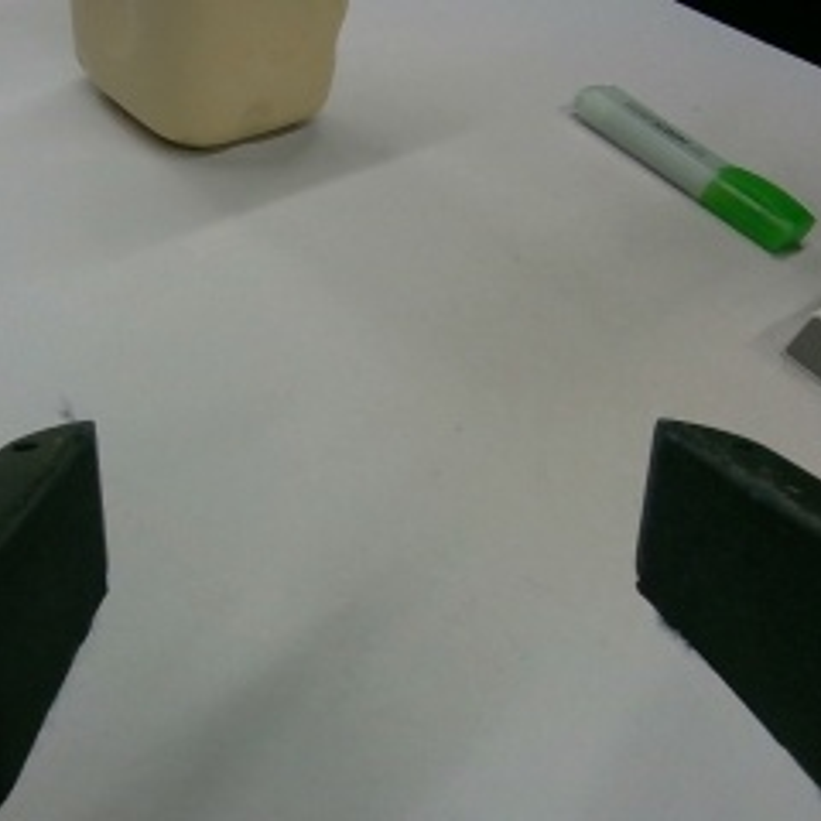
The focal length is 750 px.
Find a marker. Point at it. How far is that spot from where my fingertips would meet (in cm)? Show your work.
Where the fingertips would meet: at (377, 460), depth ≈ 11.4 cm
Marker: at (750, 203), depth ≈ 30.6 cm
Ahead = object depth − fingertip depth = 30.6 − 11.4 = 19.2 cm
Right of the fingertips ≈ 17.1 cm
Down from the fingertips ≈ -9.4 cm
Distance = √(ahead² + right² + down²) = √(19.2² + 17.1² + (-9.4)²) = 27.4 cm
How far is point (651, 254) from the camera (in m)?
0.290
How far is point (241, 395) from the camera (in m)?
0.203
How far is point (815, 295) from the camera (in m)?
0.290
